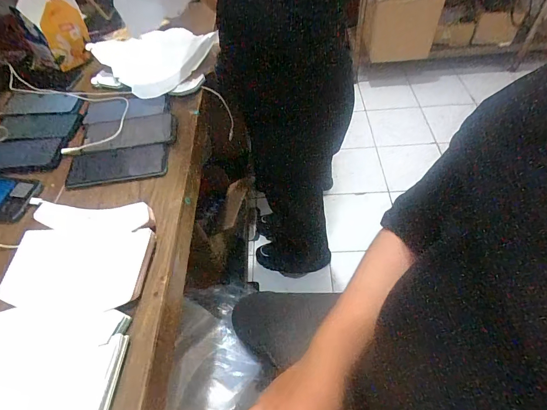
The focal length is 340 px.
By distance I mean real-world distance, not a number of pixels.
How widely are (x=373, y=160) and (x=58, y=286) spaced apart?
1.41 metres

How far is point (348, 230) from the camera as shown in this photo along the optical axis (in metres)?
1.50

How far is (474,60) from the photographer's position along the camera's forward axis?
5.983ft

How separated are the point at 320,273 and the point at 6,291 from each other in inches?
38.00

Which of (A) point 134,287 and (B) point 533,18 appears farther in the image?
(B) point 533,18

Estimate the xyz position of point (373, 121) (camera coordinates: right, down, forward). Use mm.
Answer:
(500, -419, 1688)

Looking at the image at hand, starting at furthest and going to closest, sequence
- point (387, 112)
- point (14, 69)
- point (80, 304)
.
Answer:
1. point (387, 112)
2. point (14, 69)
3. point (80, 304)

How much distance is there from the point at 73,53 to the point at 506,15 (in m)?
1.95

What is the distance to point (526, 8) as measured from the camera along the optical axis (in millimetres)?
1650

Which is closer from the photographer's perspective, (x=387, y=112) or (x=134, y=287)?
(x=134, y=287)

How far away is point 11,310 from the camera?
1.351 feet

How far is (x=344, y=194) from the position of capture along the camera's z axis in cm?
147.6

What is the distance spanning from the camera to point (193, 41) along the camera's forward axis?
0.82m

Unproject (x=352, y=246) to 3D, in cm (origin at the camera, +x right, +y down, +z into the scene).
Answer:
(35.2, 18.6, 151.2)

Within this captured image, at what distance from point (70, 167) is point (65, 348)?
0.32m

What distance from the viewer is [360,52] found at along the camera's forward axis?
1.69 meters

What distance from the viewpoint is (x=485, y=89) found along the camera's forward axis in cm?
174.8

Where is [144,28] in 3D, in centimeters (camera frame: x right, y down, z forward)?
(-31.1, -42.5, 81.2)

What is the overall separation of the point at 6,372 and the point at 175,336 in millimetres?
414

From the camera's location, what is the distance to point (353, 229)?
150.3cm

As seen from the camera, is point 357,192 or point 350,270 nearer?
point 350,270

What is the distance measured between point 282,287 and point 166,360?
0.60 metres

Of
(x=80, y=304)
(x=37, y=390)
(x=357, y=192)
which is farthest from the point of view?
(x=357, y=192)
